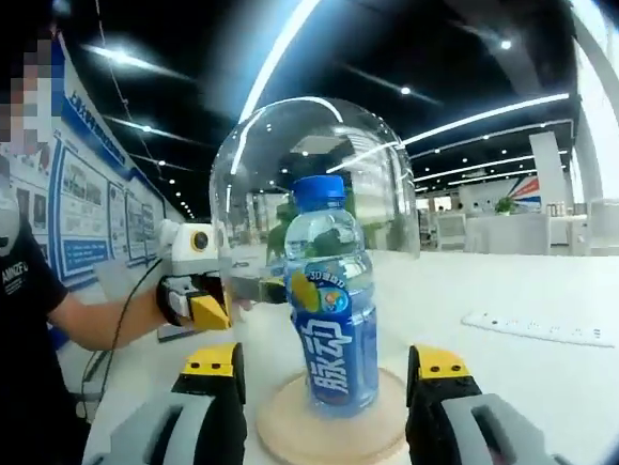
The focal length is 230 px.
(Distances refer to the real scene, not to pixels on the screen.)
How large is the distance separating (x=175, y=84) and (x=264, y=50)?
1.21 meters

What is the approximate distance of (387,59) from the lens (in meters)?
1.98

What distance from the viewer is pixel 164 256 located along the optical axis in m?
0.24

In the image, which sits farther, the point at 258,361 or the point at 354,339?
the point at 258,361

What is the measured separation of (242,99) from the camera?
103.21 inches

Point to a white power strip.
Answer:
[540,327]

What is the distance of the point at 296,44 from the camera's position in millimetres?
1816

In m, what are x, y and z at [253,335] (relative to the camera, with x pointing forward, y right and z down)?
(0.388, -0.108, 0.193)

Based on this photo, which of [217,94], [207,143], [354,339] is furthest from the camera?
[207,143]

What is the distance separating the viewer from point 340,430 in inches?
5.30

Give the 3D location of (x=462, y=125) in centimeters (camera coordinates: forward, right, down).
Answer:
(305.1, 270.7, -197.0)

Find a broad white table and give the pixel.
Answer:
(574, 284)

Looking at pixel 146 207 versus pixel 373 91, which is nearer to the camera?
pixel 373 91

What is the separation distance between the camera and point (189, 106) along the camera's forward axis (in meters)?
2.51

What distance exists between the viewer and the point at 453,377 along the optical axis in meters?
0.06

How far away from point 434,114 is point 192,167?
189.13 inches

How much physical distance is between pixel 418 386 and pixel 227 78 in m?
3.03

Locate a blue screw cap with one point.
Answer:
(320, 191)

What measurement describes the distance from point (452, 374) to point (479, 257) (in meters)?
0.90

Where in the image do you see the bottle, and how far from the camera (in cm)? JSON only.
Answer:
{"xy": [331, 306], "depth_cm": 14.3}

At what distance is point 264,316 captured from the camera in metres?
0.48
